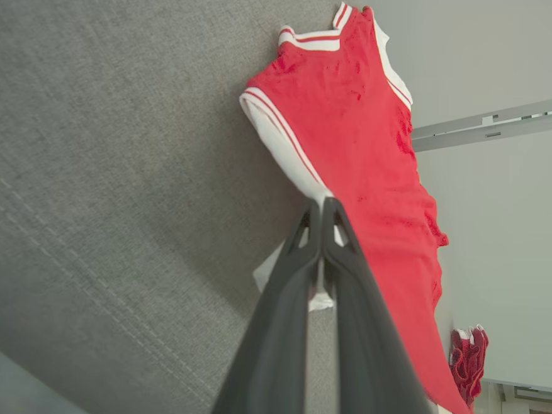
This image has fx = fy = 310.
distance camera to pixel (525, 286): 93.2 cm
pixel (243, 38) camera range: 19.1 cm
pixel (160, 223)/pixel (351, 168) farther from lens: pixel (351, 168)
pixel (447, 87) distance to camera: 70.5 cm
pixel (437, 112) or pixel (493, 362) in front: pixel (437, 112)
straight-line distance pixel (243, 38) to pixel (437, 112): 73.5 cm
spatial distance pixel (160, 223) to pixel (447, 87): 78.9 cm
